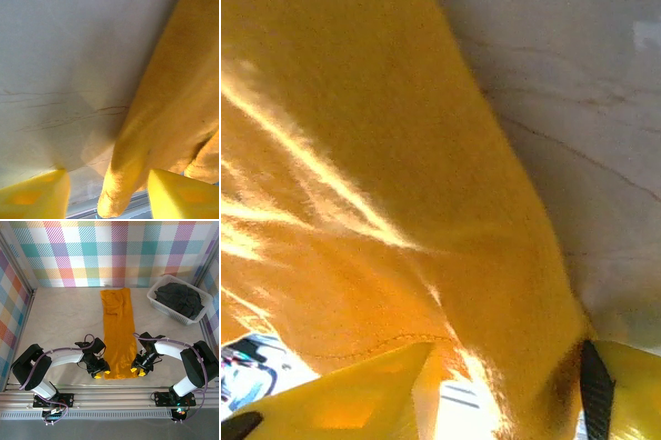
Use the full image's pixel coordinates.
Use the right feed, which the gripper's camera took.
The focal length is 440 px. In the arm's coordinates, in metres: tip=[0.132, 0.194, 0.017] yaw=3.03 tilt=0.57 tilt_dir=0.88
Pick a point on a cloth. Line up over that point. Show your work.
Cloth: at (531, 377)
Spot straight below the gripper: (510, 363)
Error right in the image ≈ 0.005 m
Error up in the image ≈ 0.007 m, ignoring height (the point only appears below the landing spot because of the viewpoint)
Image right, in the arm's axes = (cos(yaw), sin(yaw)) = (cos(3.03), sin(3.03)) = (-0.994, 0.111)
Image up, in the arm's axes = (-sin(yaw), cos(yaw)) = (-0.111, -0.994)
Move = error right * image right + error up * image up = 0.005 * (-0.994, 0.111) + 0.007 * (-0.111, -0.994) = (-0.006, -0.006) m
New position = tip + move = (0.132, 0.194) + (-0.006, -0.006) = (0.126, 0.188) m
Distance to move = sqrt((-0.006)^2 + (-0.006)^2) = 0.008 m
Already lined up (within 0.02 m)? 0.008 < 0.02, so yes
